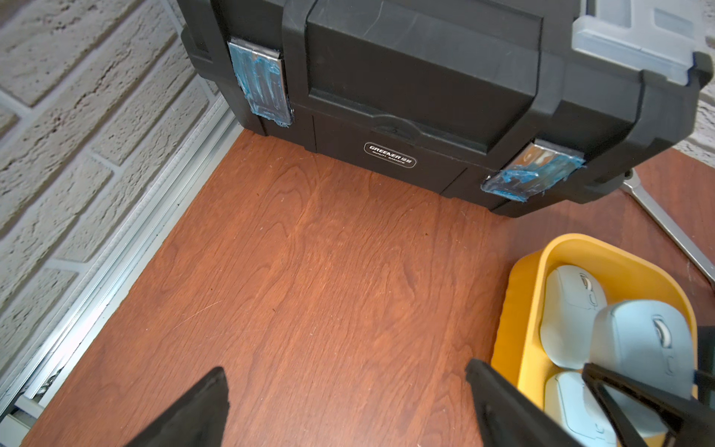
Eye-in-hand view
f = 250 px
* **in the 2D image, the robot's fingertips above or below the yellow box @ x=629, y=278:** Below
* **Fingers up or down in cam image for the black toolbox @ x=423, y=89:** Up
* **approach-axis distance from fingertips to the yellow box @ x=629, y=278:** 162 millimetres
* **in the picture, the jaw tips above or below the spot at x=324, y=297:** Below
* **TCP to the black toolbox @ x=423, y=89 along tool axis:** 158 millimetres
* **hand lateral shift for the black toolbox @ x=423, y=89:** Right 55 millimetres
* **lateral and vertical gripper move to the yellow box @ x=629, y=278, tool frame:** Right 309 millimetres; down 87 millimetres
